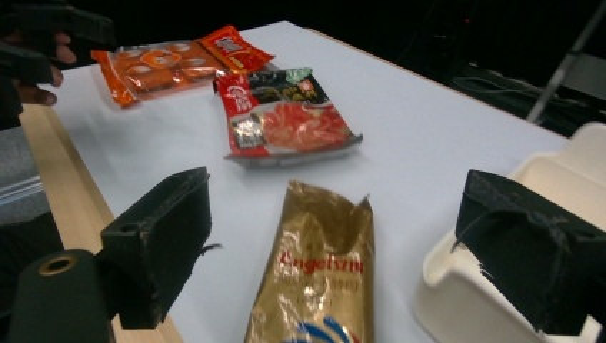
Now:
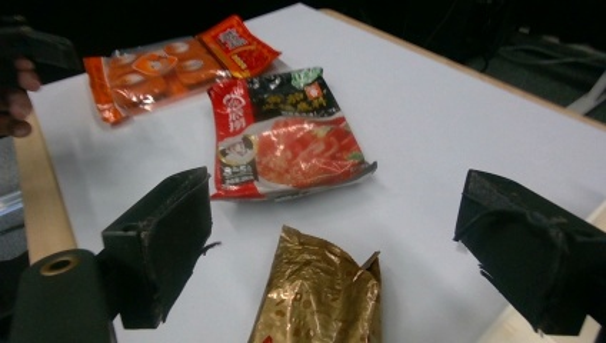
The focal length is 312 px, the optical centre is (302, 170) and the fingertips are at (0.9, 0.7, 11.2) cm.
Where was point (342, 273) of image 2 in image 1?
[340, 210]
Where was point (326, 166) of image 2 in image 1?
[322, 137]
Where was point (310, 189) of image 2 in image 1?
[308, 156]
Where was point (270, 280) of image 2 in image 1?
[283, 218]
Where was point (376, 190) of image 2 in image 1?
[361, 160]
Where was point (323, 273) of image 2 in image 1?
[326, 210]
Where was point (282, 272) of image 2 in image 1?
[292, 209]
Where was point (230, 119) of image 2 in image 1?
[237, 102]
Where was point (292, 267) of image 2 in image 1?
[300, 206]
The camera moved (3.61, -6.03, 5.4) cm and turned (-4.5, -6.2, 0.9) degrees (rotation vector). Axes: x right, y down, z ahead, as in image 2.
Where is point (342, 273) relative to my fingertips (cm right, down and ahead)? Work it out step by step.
In image 1: (340, 210)
Lens distortion: small
Corrected for the turn = (340, 210) rotated by (4.5, 6.2, -0.9) degrees = (375, 185)
Disparity in y = 185 - 273 = -88 px
Pixels from centre = 185 - 170 = 15 px
Depth = (focal length · move down - pixels from centre · move ahead) / disparity = (312 · (-6.03) - 15 · 5.4) / (-88) = (-1881.36 - 81) / (-88) = -1962.36 / (-88) = 22.3 cm
Right of the camera = (x - centre x) · depth / focal length = (342 - 302) · 22.3 / 312 = 2.9 cm
Down from the camera = (y - centre y) · depth / focal length = (273 - 170) · 22.3 / 312 = 7.4 cm
Offset = (right, down, depth) - fingertips = (2.9, 7.4, 22.3) - (0.9, 0.7, 11.2) = (2.0, 6.7, 11.1) cm
Is that point where the fingertips would close? no
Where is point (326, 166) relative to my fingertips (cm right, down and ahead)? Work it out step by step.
In image 1: (322, 137)
Lens distortion: small
Corrected for the turn = (322, 137) rotated by (4.5, 6.2, -0.9) degrees = (356, 111)
Disparity in y = 111 - 166 = -55 px
Pixels from centre = 111 - 170 = -59 px
Depth = (focal length · move down - pixels from centre · move ahead) / disparity = (312 · (-6.03) - (-59) · 5.4) / (-55) = (-1881.36 - (-318.6)) / (-55) = -1562.76 / (-55) = 28.4 cm
Right of the camera = (x - centre x) · depth / focal length = (326 - 302) · 28.4 / 312 = 2.2 cm
Down from the camera = (y - centre y) · depth / focal length = (166 - 170) · 28.4 / 312 = -0.4 cm
Offset = (right, down, depth) - fingertips = (2.2, -0.4, 28.4) - (0.9, 0.7, 11.2) = (1.3, -1.1, 17.2) cm
Is that point where the fingertips would close? no
